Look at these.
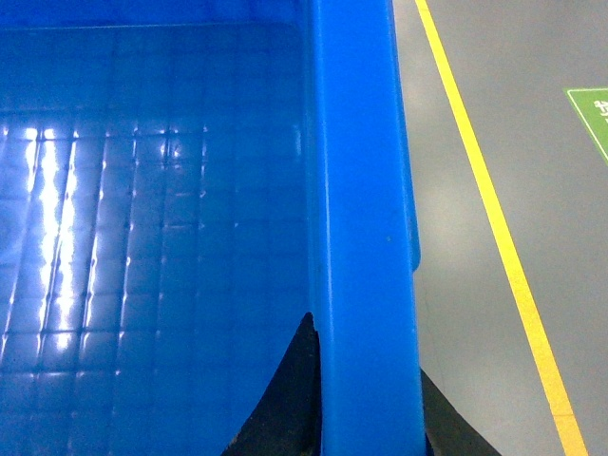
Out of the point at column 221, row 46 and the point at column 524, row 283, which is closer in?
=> the point at column 221, row 46
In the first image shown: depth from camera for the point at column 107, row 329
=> approximately 8.6in
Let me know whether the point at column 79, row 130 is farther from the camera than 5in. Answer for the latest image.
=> yes
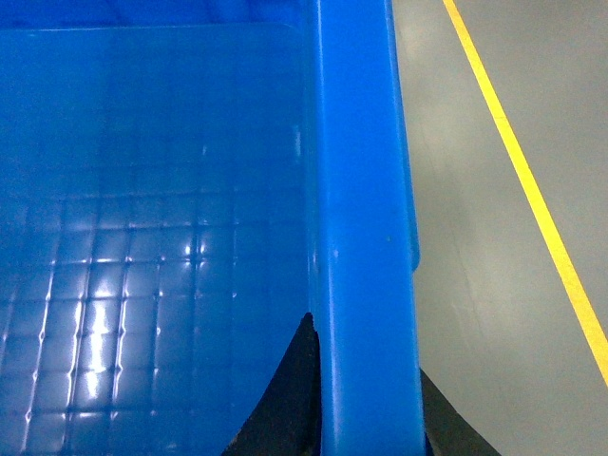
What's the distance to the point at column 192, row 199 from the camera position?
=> approximately 9.3in
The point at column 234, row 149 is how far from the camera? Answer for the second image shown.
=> approximately 9.7in
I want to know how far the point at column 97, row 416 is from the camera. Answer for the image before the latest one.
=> approximately 8.2in
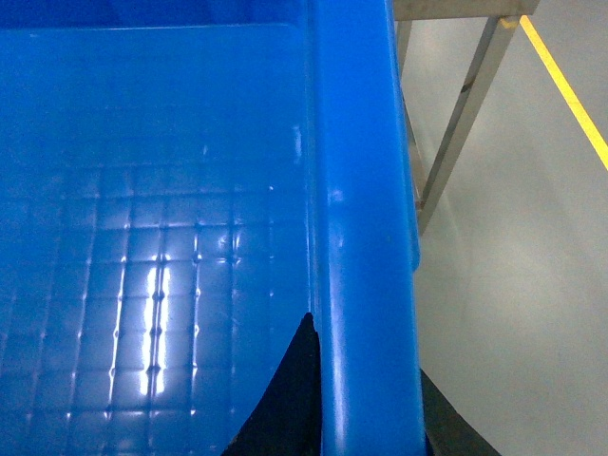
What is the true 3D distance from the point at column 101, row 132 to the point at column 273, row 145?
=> approximately 4.5in
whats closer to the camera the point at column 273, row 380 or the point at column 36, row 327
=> the point at column 273, row 380
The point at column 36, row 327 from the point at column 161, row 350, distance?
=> approximately 2.9in
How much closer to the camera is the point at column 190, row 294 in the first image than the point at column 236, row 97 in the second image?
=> 1.4in
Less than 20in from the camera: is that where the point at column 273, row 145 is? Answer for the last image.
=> yes
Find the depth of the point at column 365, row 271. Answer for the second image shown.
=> approximately 2.6in
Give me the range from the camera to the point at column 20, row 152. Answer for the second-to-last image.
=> approximately 10.0in
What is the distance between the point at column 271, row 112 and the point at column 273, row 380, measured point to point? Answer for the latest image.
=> approximately 8.5in
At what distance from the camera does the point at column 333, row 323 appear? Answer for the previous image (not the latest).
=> approximately 2.6in
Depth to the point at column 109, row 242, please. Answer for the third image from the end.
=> approximately 9.1in
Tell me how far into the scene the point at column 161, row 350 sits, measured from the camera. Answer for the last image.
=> approximately 8.4in
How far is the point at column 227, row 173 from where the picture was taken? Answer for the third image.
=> approximately 9.5in
